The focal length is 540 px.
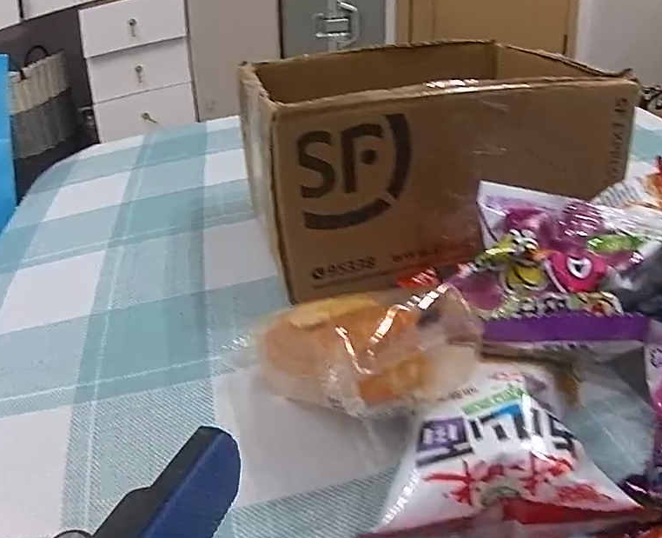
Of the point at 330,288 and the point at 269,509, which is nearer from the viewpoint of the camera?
the point at 269,509

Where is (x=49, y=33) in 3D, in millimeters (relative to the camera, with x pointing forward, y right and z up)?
(1927, -1276, 982)

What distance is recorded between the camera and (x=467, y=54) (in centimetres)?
46.7

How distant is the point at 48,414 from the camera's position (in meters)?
0.273

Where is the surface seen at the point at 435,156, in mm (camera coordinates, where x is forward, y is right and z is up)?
(289, 57, 63)

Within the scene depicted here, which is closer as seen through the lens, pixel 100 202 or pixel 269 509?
pixel 269 509

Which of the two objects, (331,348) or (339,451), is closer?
(331,348)

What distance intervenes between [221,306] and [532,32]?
3086 mm

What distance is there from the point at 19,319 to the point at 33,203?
0.241 m

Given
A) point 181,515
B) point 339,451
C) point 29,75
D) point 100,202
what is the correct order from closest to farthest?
point 181,515
point 339,451
point 100,202
point 29,75

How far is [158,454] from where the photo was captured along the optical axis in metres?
0.245

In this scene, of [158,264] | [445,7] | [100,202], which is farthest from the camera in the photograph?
[445,7]

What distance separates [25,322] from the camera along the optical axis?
0.352 meters

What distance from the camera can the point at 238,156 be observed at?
58.3 cm

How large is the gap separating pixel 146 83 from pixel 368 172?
6.841 ft

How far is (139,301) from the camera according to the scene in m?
0.361

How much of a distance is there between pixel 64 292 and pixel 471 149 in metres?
0.313

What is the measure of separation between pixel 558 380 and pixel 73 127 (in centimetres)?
243.8

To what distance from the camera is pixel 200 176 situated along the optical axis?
540 mm

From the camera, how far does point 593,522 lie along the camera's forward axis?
0.492 ft

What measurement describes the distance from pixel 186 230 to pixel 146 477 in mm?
246

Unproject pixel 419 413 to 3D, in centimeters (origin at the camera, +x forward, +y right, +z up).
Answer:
(19.1, 3.1, -5.3)

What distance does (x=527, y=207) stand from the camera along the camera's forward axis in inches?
10.21
